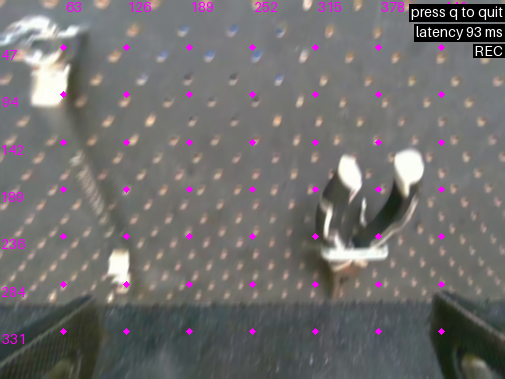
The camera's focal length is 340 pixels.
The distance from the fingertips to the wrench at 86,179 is 0.178 metres.
